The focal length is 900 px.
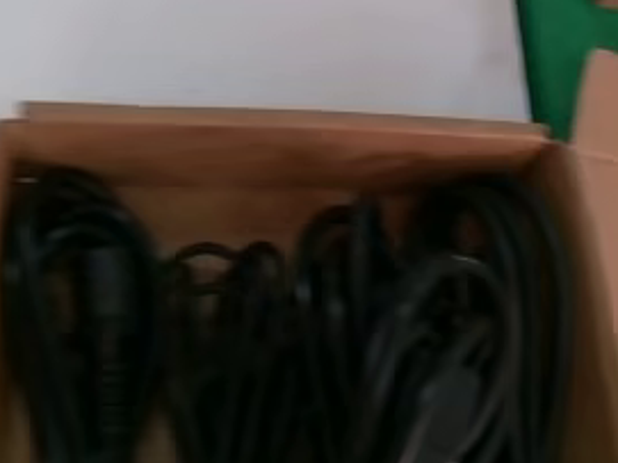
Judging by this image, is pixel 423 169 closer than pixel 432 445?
No

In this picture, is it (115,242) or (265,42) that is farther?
(265,42)

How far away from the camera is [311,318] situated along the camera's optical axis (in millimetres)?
293

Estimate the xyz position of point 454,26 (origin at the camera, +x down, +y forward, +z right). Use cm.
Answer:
(-8.7, 37.4, 6.2)

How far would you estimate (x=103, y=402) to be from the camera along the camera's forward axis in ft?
0.896

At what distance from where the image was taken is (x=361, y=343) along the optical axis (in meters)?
0.286

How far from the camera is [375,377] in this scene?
0.261m

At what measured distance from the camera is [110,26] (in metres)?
0.341

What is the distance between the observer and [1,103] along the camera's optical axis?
0.322m

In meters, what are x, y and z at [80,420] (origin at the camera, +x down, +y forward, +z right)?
(0.055, 0.269, -0.067)

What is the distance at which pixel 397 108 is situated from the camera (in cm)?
35.6

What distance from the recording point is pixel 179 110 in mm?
278

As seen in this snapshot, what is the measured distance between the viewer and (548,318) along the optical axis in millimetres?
298

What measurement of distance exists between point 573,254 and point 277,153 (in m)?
0.106

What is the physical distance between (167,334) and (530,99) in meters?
0.183

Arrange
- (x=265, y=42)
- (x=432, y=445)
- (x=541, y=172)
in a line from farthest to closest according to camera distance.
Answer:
(x=265, y=42) → (x=541, y=172) → (x=432, y=445)

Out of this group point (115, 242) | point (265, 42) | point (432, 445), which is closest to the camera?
point (432, 445)

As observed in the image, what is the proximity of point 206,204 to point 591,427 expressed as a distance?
14.9cm

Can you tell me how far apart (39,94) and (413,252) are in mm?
148

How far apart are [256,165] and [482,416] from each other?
0.111m

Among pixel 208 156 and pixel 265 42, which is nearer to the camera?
pixel 208 156

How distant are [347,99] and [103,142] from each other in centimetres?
10.8

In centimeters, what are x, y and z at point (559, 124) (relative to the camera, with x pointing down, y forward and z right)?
(-4.4, 36.2, 10.3)
